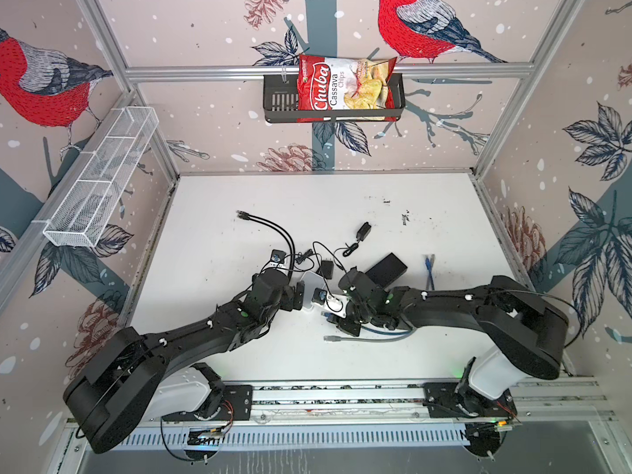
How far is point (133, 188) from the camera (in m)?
1.03
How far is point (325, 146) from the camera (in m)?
1.22
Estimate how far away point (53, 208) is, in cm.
66.8
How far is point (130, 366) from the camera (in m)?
0.47
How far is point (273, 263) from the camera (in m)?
0.77
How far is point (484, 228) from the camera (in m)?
1.09
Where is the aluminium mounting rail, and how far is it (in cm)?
(385, 406), 74.1 cm
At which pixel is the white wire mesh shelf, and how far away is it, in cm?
(79, 219), 71.4 cm
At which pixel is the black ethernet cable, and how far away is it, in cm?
(242, 215), 111.0 cm
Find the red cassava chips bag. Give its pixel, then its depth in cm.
(324, 83), 90.5 cm
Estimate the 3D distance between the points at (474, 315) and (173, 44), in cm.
100.1
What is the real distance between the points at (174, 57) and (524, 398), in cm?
128.3
